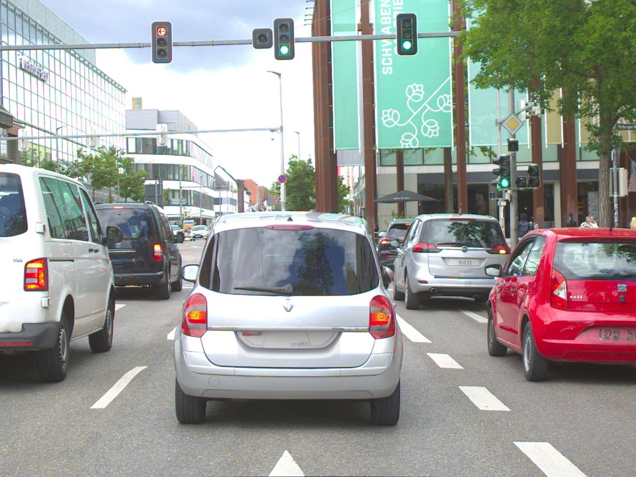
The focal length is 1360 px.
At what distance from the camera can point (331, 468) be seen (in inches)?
330

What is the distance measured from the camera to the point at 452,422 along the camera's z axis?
34.0 ft

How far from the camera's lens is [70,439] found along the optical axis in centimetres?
934

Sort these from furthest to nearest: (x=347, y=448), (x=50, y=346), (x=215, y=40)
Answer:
(x=215, y=40) > (x=50, y=346) > (x=347, y=448)

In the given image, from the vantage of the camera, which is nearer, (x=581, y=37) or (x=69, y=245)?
(x=69, y=245)

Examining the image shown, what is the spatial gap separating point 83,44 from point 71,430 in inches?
1003

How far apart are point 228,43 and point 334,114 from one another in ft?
98.6

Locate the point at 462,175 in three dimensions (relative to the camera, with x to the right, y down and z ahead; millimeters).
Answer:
(7457, -3243, 70359)

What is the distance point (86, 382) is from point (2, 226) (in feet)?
5.51

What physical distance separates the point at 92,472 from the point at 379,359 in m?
2.20

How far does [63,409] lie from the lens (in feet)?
35.7

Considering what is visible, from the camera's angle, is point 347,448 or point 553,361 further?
point 553,361

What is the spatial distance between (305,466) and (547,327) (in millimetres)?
4496

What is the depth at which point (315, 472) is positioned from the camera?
8.44m

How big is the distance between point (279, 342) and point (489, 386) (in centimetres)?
378

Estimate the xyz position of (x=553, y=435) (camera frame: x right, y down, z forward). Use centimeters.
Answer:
(169, 140, 977)

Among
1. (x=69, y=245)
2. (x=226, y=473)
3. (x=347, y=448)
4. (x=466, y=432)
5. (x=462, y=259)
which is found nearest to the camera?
(x=226, y=473)

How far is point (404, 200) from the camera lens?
77.5 m

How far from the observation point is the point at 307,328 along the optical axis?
935 centimetres

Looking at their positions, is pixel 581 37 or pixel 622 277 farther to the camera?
pixel 581 37

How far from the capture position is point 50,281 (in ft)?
38.1

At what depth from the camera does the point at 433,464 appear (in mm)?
8627

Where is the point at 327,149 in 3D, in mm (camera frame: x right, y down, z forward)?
(568, -5068, 78158)
